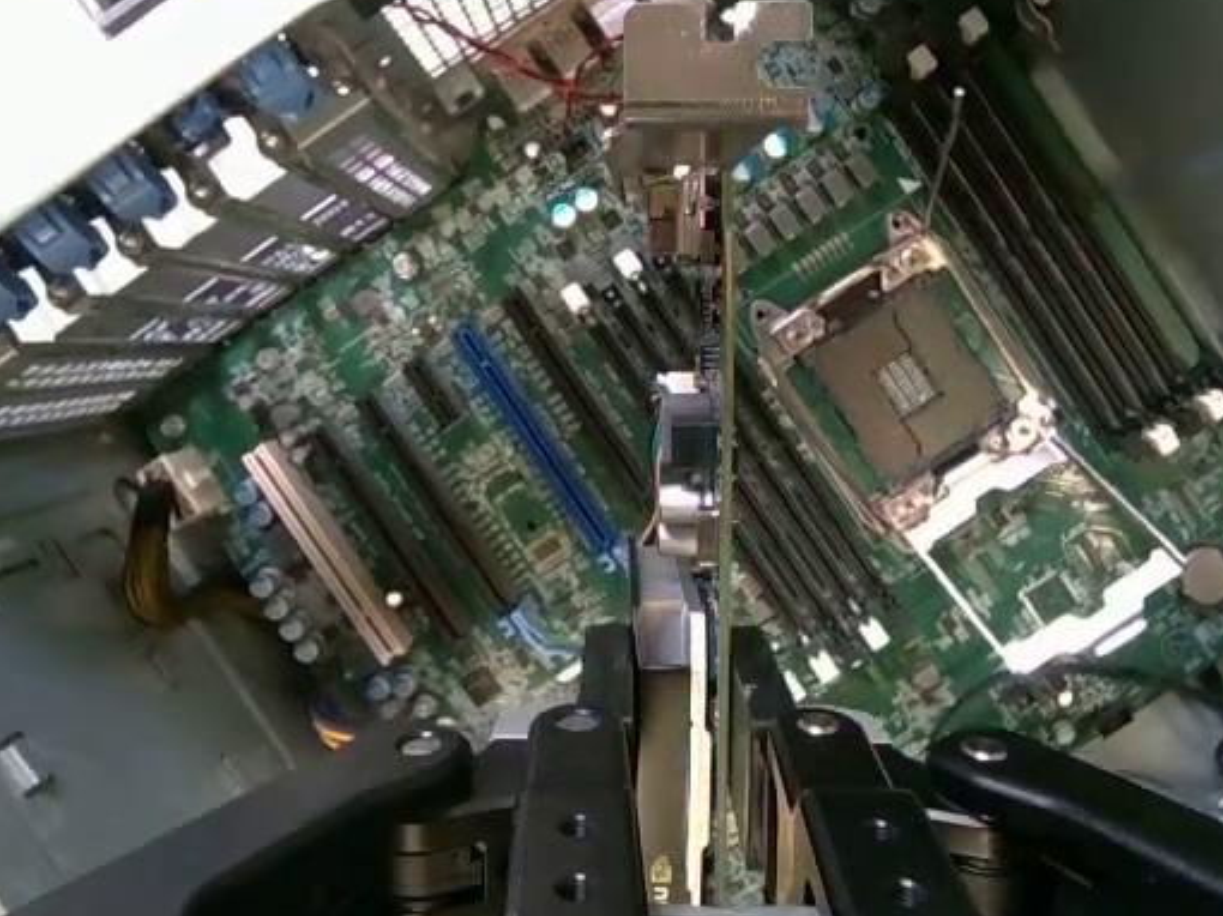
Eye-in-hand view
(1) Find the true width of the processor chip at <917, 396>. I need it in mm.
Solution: 46 mm
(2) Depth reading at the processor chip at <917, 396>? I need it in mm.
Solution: 321 mm
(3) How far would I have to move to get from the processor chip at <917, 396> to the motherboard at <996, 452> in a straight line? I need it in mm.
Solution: 32 mm
